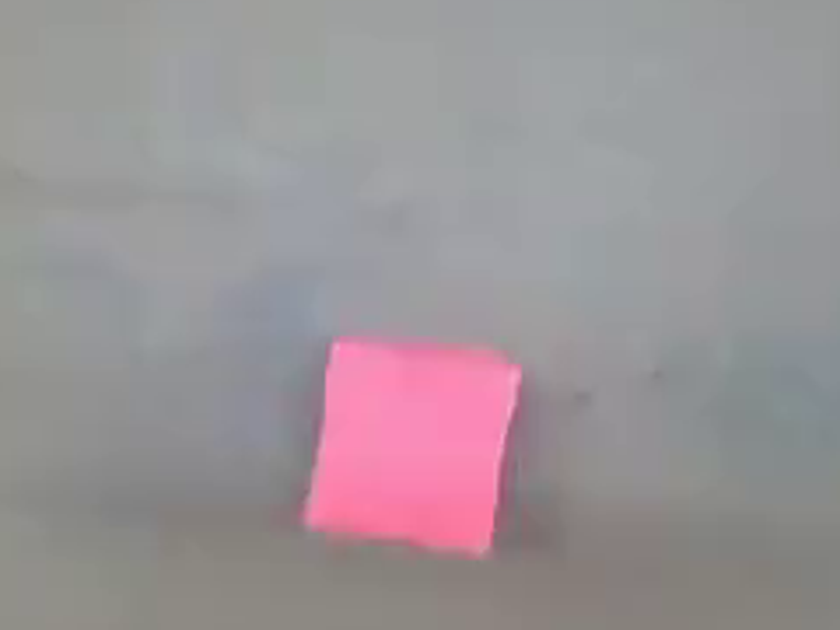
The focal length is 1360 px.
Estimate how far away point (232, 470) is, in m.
0.552
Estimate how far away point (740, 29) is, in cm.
52.2
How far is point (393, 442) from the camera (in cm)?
42.4
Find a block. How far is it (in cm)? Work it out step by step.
Position in the image: (414, 449)
Edge pixels: (398, 544), (429, 340)
Apparent size = sqrt((429 - 398)^2 + (544 - 340)^2) = 206 px
Real size ≈ 6.5 cm
Distance = focal length * real size / apparent size = 1360 * 6.5 / 206 = 42.9 cm
